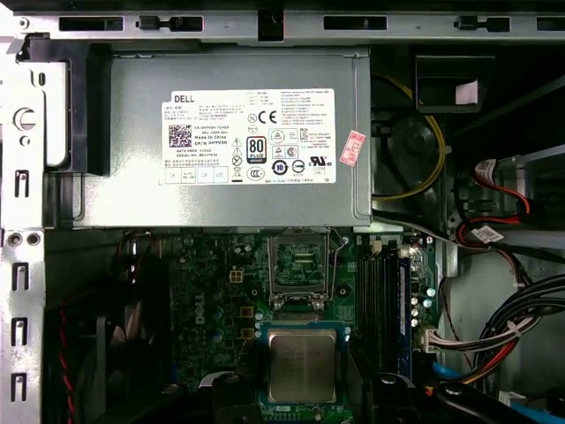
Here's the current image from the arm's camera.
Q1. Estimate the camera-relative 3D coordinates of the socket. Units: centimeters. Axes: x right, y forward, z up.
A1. [1.5, 29.7, -4.0]

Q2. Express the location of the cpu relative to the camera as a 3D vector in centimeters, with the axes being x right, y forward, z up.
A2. [0.9, 15.1, -6.5]

